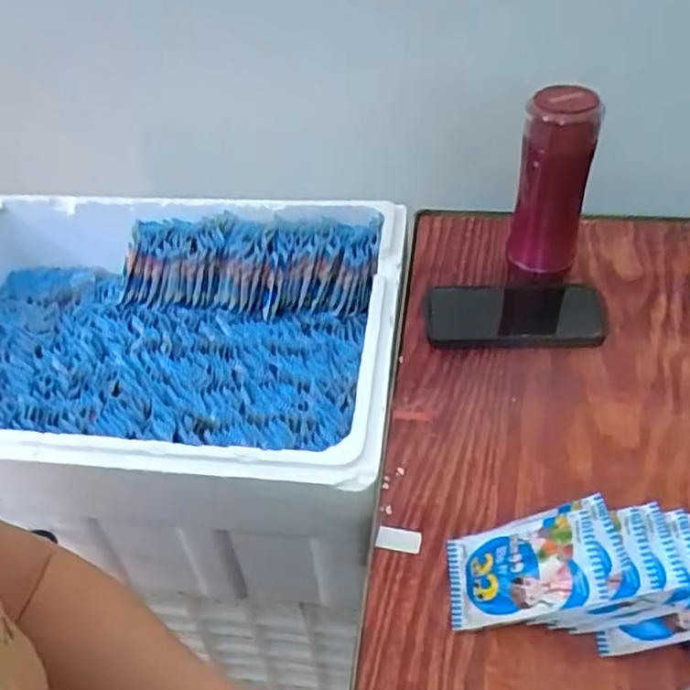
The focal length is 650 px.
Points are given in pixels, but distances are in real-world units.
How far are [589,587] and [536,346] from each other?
10.31 inches

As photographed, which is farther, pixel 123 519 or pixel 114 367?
pixel 114 367

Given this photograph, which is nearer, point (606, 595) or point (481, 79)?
point (606, 595)

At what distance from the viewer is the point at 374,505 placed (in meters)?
0.52

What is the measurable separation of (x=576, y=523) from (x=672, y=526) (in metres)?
0.06

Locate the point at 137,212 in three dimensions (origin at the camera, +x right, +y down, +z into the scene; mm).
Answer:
(-267, -170, 841)

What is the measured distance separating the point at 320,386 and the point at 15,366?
14.75 inches

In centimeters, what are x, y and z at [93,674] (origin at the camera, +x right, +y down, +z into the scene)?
(-13.3, 17.5, 34.6)

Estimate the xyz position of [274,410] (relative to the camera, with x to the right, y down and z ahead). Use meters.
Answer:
(-0.077, 0.072, 0.720)

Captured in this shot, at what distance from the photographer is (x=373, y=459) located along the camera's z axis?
524mm

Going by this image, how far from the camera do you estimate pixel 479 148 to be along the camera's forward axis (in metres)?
0.82

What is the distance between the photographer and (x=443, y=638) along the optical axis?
0.44 metres

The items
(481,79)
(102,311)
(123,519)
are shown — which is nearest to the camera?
(123,519)

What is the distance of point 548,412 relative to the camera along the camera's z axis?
56.3 centimetres

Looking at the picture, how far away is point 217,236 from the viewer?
2.653 feet

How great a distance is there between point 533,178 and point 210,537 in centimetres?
46.7

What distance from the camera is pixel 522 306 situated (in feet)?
2.19

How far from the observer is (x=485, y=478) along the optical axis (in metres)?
0.53

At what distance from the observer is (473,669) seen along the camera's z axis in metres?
0.42

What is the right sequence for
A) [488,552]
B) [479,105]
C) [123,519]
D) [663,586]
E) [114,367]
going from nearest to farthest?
1. [663,586]
2. [488,552]
3. [123,519]
4. [479,105]
5. [114,367]

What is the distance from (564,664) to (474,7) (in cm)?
45.7

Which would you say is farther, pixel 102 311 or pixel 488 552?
pixel 102 311

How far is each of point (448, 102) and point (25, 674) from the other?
0.66 metres
